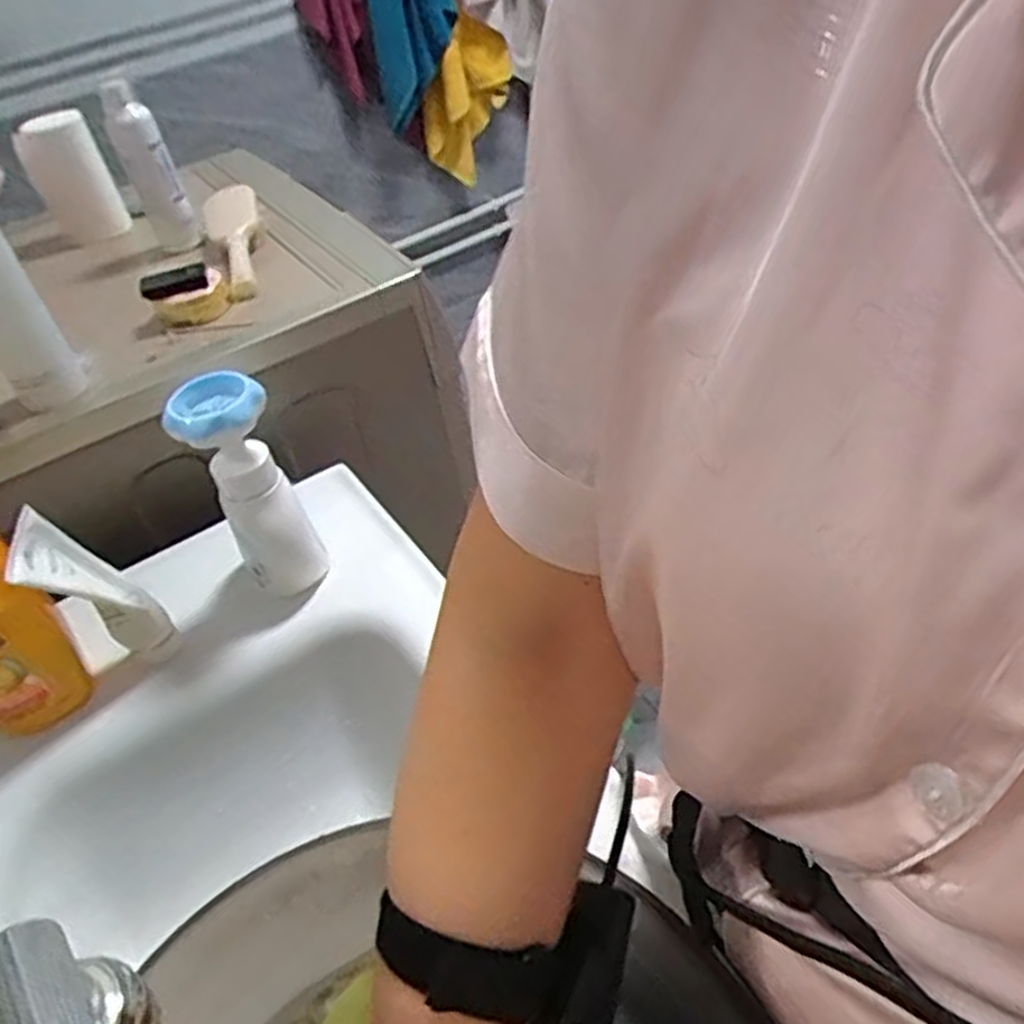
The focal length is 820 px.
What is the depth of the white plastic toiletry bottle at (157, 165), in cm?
87.9
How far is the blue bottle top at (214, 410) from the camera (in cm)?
59.4
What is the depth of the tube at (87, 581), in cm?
61.2
